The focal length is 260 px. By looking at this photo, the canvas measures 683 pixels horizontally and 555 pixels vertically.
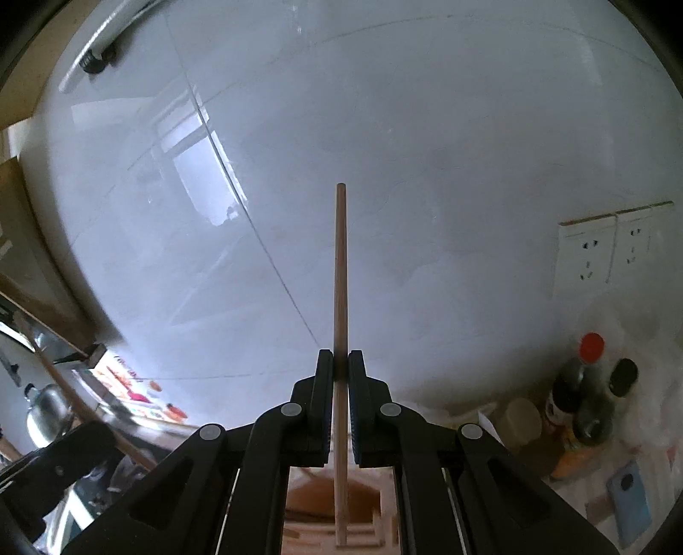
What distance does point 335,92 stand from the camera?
0.154 m

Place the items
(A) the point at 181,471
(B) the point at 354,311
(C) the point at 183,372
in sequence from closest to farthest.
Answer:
(A) the point at 181,471, (B) the point at 354,311, (C) the point at 183,372

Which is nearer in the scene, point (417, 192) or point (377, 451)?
point (377, 451)

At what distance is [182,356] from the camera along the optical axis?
338 millimetres

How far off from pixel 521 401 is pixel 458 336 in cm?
18.0

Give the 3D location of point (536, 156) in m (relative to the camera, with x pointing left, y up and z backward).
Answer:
(-0.163, 0.112, -0.153)

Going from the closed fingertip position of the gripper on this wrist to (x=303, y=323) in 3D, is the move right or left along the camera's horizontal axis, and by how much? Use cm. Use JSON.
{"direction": "left", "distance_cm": 4.1}

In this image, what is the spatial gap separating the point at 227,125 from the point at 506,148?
22.6cm

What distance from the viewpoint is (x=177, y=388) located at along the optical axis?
0.401 metres

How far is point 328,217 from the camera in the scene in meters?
0.208

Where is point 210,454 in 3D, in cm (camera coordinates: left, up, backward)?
(3.6, -4.5, -5.6)

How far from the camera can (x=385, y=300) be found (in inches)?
9.63

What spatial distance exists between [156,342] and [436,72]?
1.551ft

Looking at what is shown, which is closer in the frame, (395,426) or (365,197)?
(395,426)

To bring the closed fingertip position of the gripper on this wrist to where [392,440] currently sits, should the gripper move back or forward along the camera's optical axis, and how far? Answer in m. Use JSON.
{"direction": "back", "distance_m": 0.059}

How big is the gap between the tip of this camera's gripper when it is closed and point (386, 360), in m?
0.172

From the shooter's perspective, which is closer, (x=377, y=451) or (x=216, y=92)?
(x=377, y=451)

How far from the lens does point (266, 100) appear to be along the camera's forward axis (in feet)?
0.521

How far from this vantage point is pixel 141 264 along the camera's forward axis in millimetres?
252

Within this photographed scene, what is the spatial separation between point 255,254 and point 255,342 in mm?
115

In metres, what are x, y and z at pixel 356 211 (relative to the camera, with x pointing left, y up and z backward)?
(-0.012, 0.063, -0.203)

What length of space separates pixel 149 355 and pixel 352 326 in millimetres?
366

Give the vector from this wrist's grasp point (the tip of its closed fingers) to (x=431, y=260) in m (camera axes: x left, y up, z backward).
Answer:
(-0.077, 0.062, -0.089)

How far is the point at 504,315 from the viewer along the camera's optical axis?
0.787 feet

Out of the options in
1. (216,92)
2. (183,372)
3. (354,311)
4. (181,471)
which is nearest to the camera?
(181,471)

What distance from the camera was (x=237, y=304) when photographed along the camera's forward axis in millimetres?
267

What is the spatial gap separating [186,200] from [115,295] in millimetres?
232
